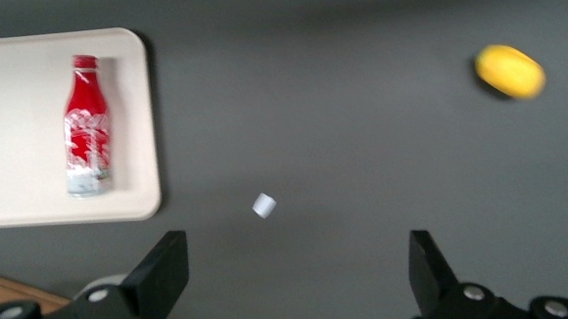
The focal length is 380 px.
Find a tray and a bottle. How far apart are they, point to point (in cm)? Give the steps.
Tray: at (35, 63), depth ≈ 54.5 cm
Bottle: at (88, 121), depth ≈ 49.7 cm
Difference in the image plane ≈ 13.7 cm
Depth difference = 54.5 - 49.7 = 4.8 cm
Straight-line distance = √(difference in the image plane² + depth difference²) = √(13.7² + 4.8²) = 14.5 cm
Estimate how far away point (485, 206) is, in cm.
51.0
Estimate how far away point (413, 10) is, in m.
0.508
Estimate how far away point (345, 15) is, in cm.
51.4
